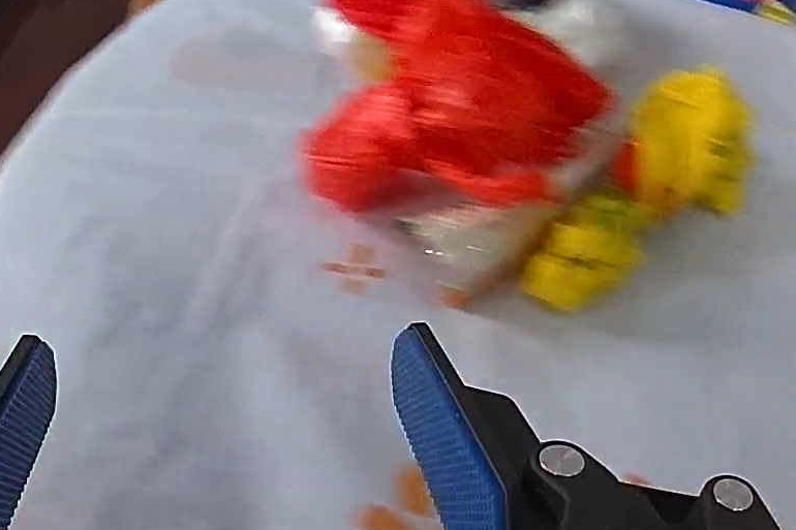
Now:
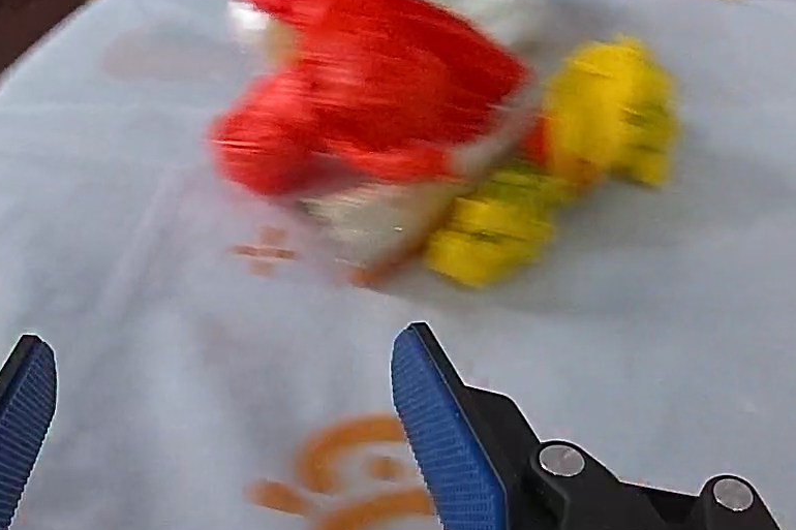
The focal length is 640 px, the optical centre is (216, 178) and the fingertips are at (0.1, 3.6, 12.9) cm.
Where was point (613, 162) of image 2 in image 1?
[695, 191]
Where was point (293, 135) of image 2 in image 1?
[391, 153]
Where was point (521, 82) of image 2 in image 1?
[605, 106]
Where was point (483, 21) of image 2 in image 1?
[568, 42]
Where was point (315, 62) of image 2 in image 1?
[419, 81]
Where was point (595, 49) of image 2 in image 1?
[680, 76]
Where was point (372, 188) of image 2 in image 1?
[471, 210]
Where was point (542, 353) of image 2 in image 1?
[629, 378]
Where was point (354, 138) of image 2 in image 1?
[456, 160]
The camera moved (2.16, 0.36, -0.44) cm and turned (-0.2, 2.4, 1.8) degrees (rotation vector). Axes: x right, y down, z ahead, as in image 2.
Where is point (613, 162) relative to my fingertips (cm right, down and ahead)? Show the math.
Match in image 1: (695, 191)
Lens distortion: too large to triangulate
Estimated depth ~ 17.3 cm
Right of the camera ~ 12.5 cm
Down from the camera ~ -0.5 cm
From the fingertips = (right, down, depth) - fingertips = (12.5, -0.5, 17.3) - (0.1, 3.6, 12.9) = (12.4, -4.1, 4.4) cm
Between the fingers? no
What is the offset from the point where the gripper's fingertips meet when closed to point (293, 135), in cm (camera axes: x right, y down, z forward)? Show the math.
Match in image 1: (391, 153)
Lens distortion: small
Without the rotation = (391, 153) rotated by (0.2, -2.4, -1.8) degrees = (362, 146)
Disparity in x = 362 - 293 = 69 px
Pixels from centre = 362 - 216 = 146 px
Depth = (focal length * move right - pixels from centre * move ahead) / disparity = (640 * 2.16 - 146 * (-0.44)) / 69 = (1382.4 - (-64.24)) / 69 = 1446.64 / 69 = 21.0 cm
Right of the camera = (x - centre x) * depth / focal length = (293 - 216) * 21.0 / 640 = 2.5 cm
Down from the camera = (y - centre y) * depth / focal length = (135 - 178) * 21.0 / 640 = -1.4 cm
From the fingertips = (right, down, depth) - fingertips = (2.5, -1.4, 21.0) - (0.1, 3.6, 12.9) = (2.4, -5.0, 8.1) cm
Between the fingers? no
